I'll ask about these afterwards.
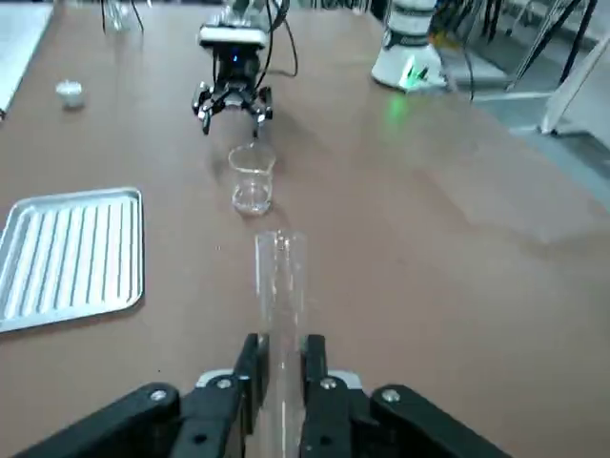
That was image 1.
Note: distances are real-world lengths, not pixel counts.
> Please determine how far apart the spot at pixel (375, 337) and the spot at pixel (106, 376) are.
The Euclidean distance from the spot at pixel (375, 337) to the spot at pixel (106, 376) measures 34.7 cm.
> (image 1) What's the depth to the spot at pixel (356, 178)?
The spot at pixel (356, 178) has a depth from the camera of 75.9 cm.
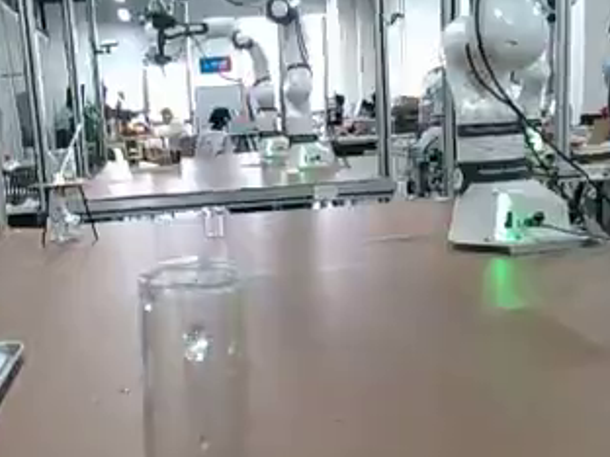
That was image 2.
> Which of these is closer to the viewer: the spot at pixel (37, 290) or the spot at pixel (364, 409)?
Between the spot at pixel (37, 290) and the spot at pixel (364, 409), the lens is nearest to the spot at pixel (364, 409).
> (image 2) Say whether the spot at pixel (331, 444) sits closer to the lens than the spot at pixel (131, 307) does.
yes
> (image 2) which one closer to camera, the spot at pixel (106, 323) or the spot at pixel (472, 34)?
Of the spot at pixel (106, 323) and the spot at pixel (472, 34), the one in front from the camera's view is the spot at pixel (106, 323).
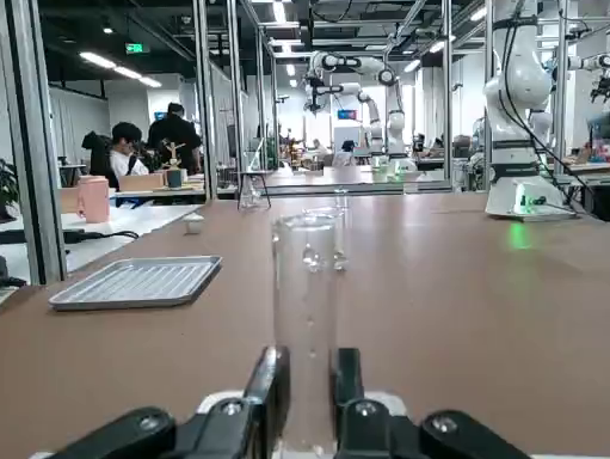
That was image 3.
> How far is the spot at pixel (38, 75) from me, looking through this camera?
The picture puts the spot at pixel (38, 75) at a depth of 73.0 cm.
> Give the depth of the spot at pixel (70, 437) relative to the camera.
The depth of the spot at pixel (70, 437) is 35.3 cm.
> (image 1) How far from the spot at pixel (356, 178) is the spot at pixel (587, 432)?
The straight-line distance between the spot at pixel (587, 432) and the spot at pixel (356, 178) is 53.0 cm.
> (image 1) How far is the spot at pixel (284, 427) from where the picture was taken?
The estimated depth of the spot at pixel (284, 427) from the camera is 14.5 cm.
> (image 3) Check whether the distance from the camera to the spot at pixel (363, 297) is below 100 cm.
yes
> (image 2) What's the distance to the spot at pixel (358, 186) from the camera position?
The spot at pixel (358, 186) is at a depth of 265.1 cm.
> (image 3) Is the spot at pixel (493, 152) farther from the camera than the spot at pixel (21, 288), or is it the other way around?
Given the spot at pixel (493, 152) and the spot at pixel (21, 288), the farther one from the lens is the spot at pixel (493, 152).
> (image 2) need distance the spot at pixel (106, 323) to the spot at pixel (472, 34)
Measured in 3D, the distance from the spot at pixel (106, 323) to the spot at pixel (472, 34) is 72.3 cm.
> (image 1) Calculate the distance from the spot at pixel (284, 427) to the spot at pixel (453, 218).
In the real scene, the spot at pixel (284, 427) and the spot at pixel (453, 218) are separated by 63.8 cm, point to point.
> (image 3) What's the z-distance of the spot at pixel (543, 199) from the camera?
The scene depth at the spot at pixel (543, 199) is 120.1 cm.
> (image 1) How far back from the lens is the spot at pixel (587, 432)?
From the look of it, the spot at pixel (587, 432) is 45.3 cm from the camera.
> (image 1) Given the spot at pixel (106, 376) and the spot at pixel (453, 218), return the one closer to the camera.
Of the spot at pixel (106, 376) and the spot at pixel (453, 218), the lower depth value goes to the spot at pixel (106, 376).
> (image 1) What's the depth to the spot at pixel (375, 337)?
The estimated depth of the spot at pixel (375, 337) from the camera is 51.5 cm.
